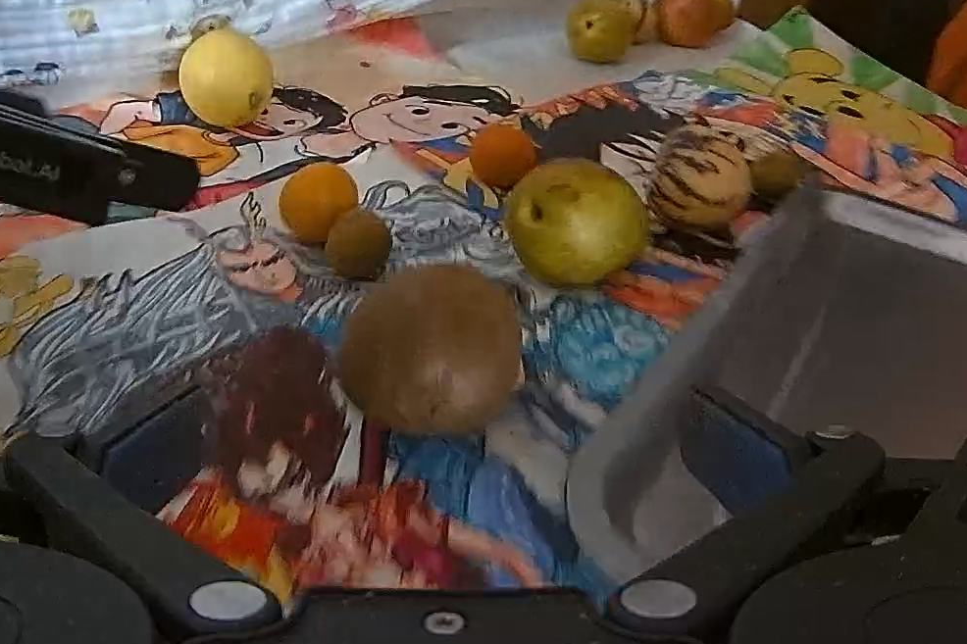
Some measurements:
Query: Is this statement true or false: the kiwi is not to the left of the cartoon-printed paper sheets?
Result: true
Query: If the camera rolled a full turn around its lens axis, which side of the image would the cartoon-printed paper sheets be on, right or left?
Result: left
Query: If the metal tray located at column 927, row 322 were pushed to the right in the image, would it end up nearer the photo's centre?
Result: no
